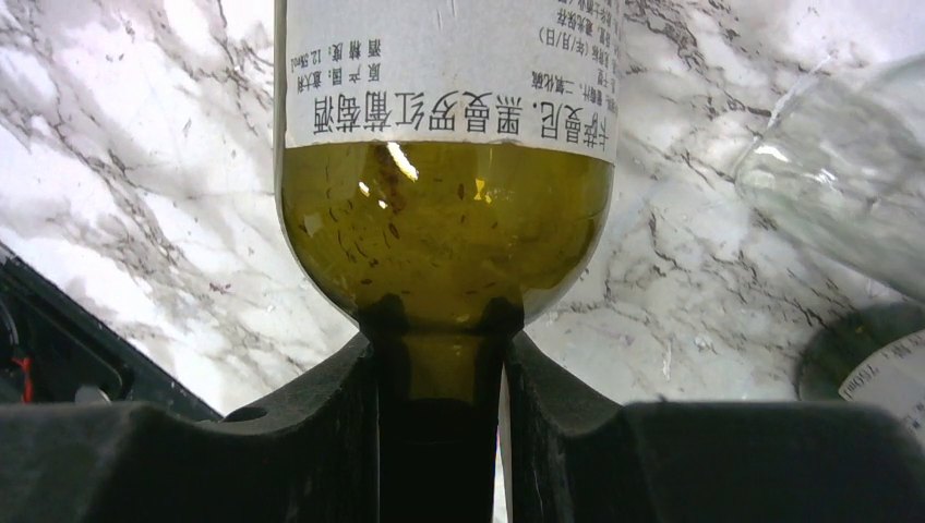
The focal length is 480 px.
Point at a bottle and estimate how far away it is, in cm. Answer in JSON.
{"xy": [444, 111], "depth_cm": 7.2}
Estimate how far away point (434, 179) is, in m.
0.075
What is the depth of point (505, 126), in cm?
7.4
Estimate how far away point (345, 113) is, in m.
0.074
